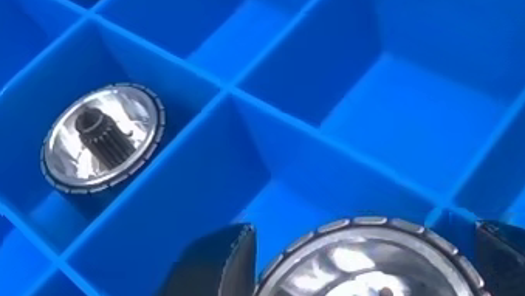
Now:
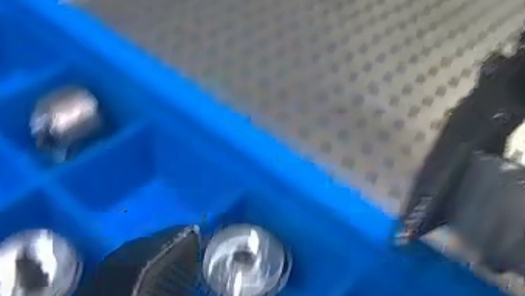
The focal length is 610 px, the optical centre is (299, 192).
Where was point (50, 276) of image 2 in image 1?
[124, 134]
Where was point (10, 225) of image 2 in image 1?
[67, 83]
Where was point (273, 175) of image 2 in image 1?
out of view
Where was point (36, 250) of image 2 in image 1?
[102, 105]
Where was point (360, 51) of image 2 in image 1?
out of view
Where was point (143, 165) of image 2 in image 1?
out of view
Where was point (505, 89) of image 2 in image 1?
out of view
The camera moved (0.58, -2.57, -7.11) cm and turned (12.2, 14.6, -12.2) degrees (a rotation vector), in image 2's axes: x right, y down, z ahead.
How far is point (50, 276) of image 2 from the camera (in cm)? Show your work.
Same point in image 1: (124, 134)
Lens distortion: small
Without the rotation = (124, 134) rotated by (-12.2, -14.6, 12.2) degrees = (-55, 207)
Parallax in x = -55 - 50 = -105 px
Pixels from centre = -55 - 299 = -354 px
Depth = (focal length * move right - pixels from centre * move ahead) / parallax = (610 * 0.58 - (-354) * (-7.11)) / (-105) = (353.8 - 2516.94) / (-105) = -2163.14 / (-105) = 20.6 cm
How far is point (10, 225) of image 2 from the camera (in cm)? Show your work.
Same point in image 1: (67, 83)
Lens distortion: small
Without the rotation = (67, 83) rotated by (-12.2, -14.6, 12.2) degrees = (-106, 138)
Parallax in x = -106 - 10 = -116 px
Pixels from centre = -106 - 299 = -405 px
Depth = (focal length * move right - pixels from centre * move ahead) / parallax = (610 * 0.58 - (-405) * (-7.11)) / (-116) = (353.8 - 2879.55) / (-116) = -2525.75 / (-116) = 21.8 cm
